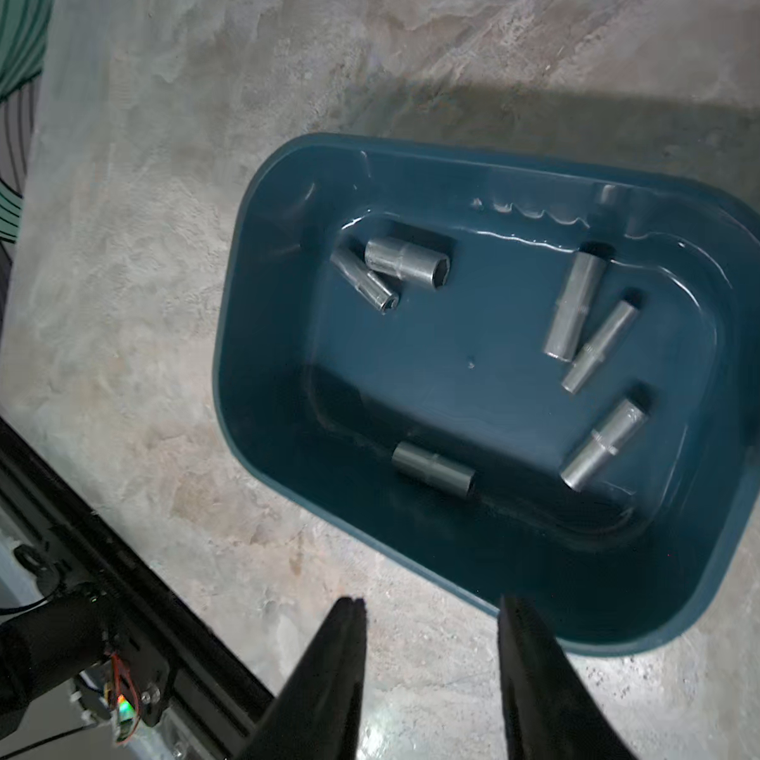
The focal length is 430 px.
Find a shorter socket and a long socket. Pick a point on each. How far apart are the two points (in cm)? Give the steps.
Shorter socket: at (610, 436), depth ~ 20.2 cm
Long socket: at (585, 273), depth ~ 19.9 cm
Offset across the image ~ 7.2 cm
Depth offset = 20.2 - 19.9 = 0.3 cm
Straight-line distance = sqrt(offset across the image**2 + depth offset**2) = sqrt(7.2**2 + 0.3**2) = 7.2 cm
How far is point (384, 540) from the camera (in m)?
0.18
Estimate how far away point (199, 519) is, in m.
0.33
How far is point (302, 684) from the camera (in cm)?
6.9
